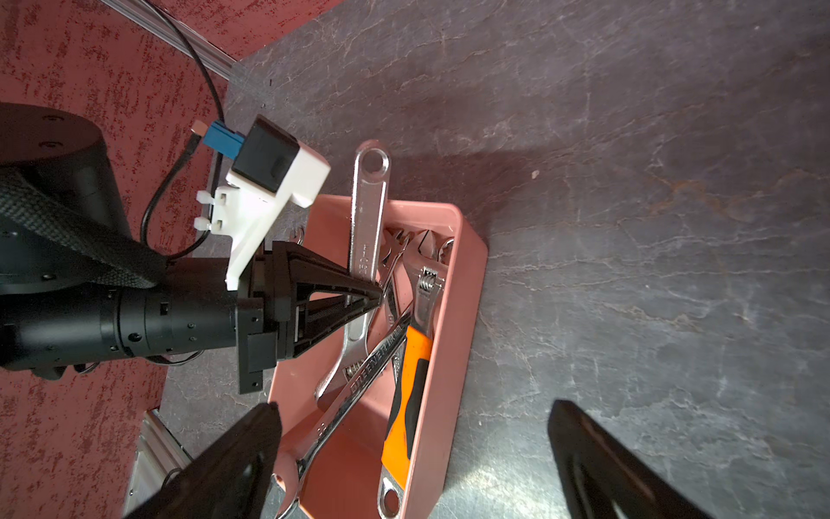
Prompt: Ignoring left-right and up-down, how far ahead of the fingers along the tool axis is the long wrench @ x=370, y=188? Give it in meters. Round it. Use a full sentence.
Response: Along where the gripper points, the separation between its tips and the long wrench @ x=370, y=188 is 0.14 meters.

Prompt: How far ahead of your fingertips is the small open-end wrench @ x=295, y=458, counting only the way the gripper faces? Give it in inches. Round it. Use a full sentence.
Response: The remaining forward travel before the fingers are even with the small open-end wrench @ x=295, y=458 is 3 inches.

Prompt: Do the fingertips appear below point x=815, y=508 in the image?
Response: No.

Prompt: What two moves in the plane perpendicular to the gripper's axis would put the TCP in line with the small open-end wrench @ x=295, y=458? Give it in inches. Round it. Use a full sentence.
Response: The alignment correction needed for the small open-end wrench @ x=295, y=458 in the tool frame is 4 inches left and 6 inches down.

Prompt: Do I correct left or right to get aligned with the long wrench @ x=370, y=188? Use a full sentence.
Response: To reach the long wrench @ x=370, y=188, the hand has to go left.

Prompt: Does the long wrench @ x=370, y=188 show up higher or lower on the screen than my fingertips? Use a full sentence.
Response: In the image, the long wrench @ x=370, y=188 appears higher than the fingertips.

